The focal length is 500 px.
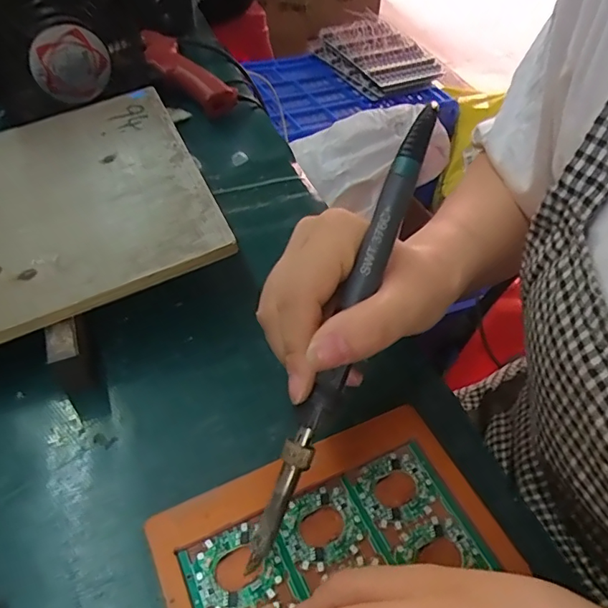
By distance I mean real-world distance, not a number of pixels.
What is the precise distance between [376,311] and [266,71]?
127.1 centimetres

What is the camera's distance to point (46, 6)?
388 millimetres

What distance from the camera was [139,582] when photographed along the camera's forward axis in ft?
0.713

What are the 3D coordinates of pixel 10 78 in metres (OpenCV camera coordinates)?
(-0.251, -0.193, 0.430)

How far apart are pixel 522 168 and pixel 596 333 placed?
166 millimetres

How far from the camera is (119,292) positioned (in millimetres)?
273

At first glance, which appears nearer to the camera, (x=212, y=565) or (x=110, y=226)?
(x=212, y=565)

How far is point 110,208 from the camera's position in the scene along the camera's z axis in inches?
12.27

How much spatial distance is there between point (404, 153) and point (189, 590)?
7.91 inches

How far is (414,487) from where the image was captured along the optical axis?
0.238m

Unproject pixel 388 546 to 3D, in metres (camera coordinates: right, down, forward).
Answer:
(0.037, 0.106, 0.220)

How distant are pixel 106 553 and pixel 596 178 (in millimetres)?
265

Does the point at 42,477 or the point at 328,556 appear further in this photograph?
the point at 42,477

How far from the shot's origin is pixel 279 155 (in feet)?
1.462

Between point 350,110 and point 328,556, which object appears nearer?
point 328,556

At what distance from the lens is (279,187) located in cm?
41.2

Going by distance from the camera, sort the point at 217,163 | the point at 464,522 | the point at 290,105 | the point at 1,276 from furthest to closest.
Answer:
the point at 290,105 → the point at 217,163 → the point at 1,276 → the point at 464,522

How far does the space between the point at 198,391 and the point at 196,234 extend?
8.9cm

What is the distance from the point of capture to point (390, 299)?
0.665 ft

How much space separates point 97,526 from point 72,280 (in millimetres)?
128

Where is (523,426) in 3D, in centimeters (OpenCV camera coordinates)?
(14.1, 7.9, 32.3)

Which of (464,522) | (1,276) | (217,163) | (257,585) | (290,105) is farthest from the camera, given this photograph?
(290,105)

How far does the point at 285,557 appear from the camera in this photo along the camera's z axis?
0.215 m
